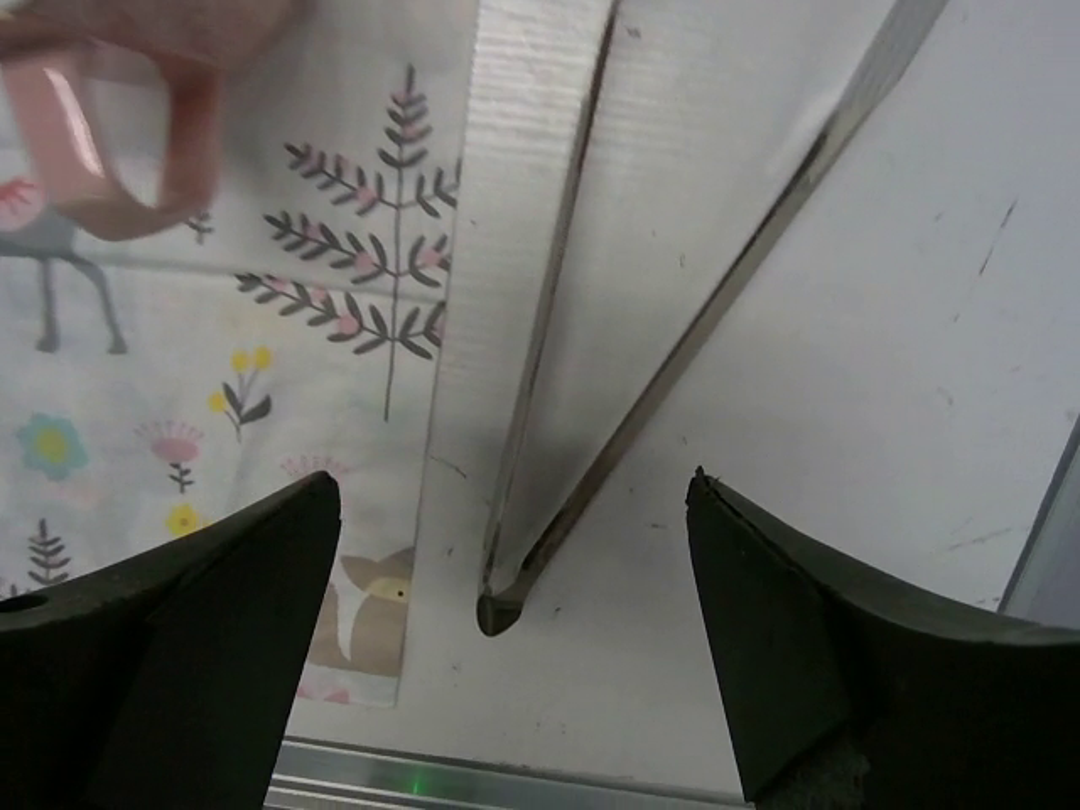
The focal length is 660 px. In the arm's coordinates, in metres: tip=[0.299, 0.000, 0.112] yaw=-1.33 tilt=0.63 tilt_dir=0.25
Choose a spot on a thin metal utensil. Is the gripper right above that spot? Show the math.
Thin metal utensil: pixel (841, 125)
Spot straight below the gripper: (525, 391)
Gap right in the picture ≈ 0.104 m
Gap up in the picture ≈ 0.092 m
Picture right, in the arm's axes = (cos(yaw), sin(yaw)) = (cos(-1.33), sin(-1.33)) = (0.238, -0.971)
Picture up, in the arm's axes = (-sin(yaw), cos(yaw)) = (0.971, 0.238)
Move = gap right × picture right + gap up × picture up = 0.104 × (0.238, -0.971) + 0.092 × (0.971, 0.238) = (0.114, -0.079) m
New position = tip + move = (0.299, 0.000) + (0.114, -0.079) = (0.413, -0.079) m
Distance to move = √(0.114² + (-0.079)²) = 0.139 m
Lined up (within 0.02 m)? 0.139 ≥ 0.02, so no
